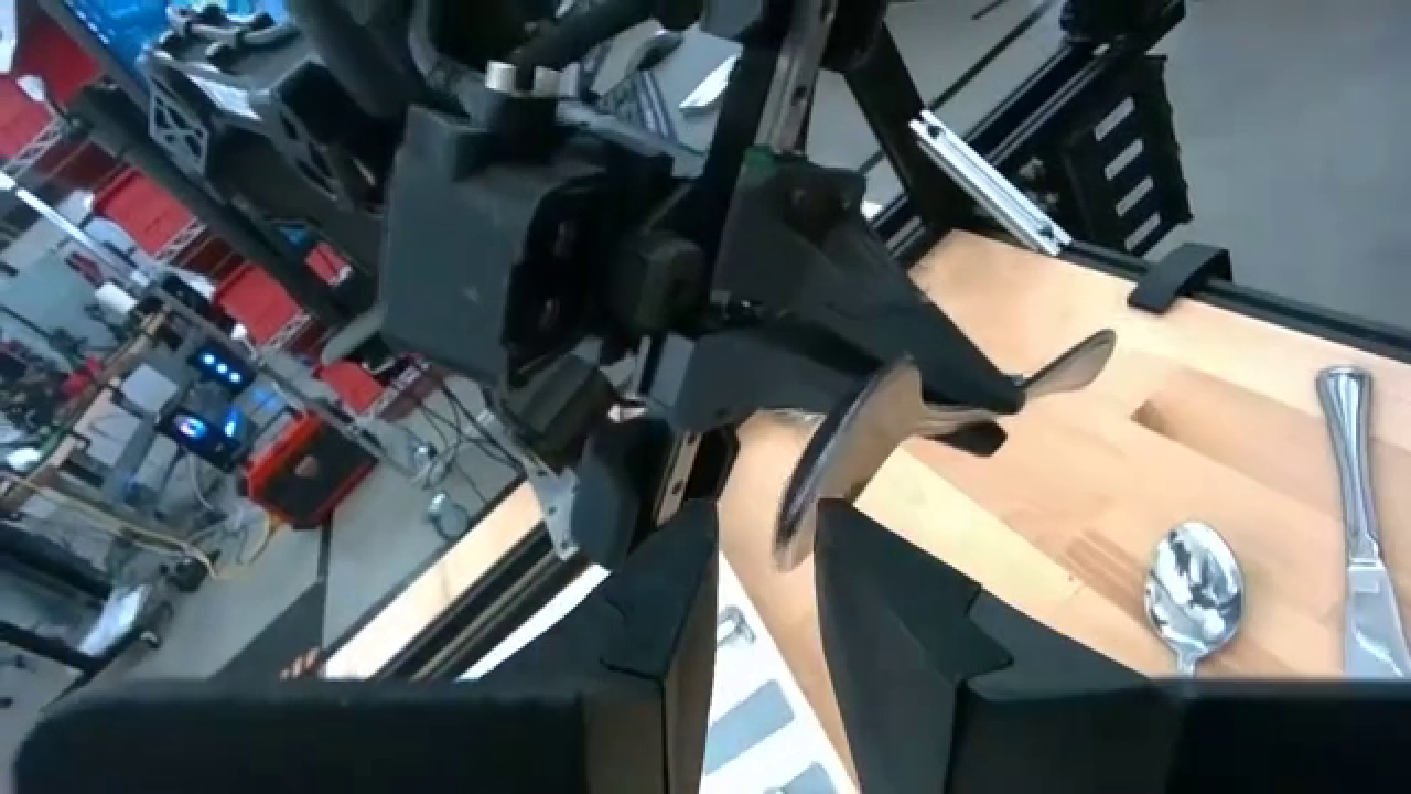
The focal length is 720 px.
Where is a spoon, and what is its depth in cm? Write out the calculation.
Location: (1193, 581)
Edge pixels: (1149, 620), (1240, 570)
Span in pixels = sqrt((1240 - 1149)^2 + (620 - 570)^2) = 104 px
Actual span ≈ 4.3 cm
Distance = focal length * actual span / span in pixels = 720 * 4.3 / 104 = 29.8 cm
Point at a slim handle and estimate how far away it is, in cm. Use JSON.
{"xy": [1345, 382], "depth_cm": 35.0}
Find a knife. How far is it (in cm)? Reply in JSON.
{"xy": [1374, 638], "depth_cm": 28.5}
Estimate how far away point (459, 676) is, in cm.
59.2
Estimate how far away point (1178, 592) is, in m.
0.317
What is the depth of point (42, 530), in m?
3.449
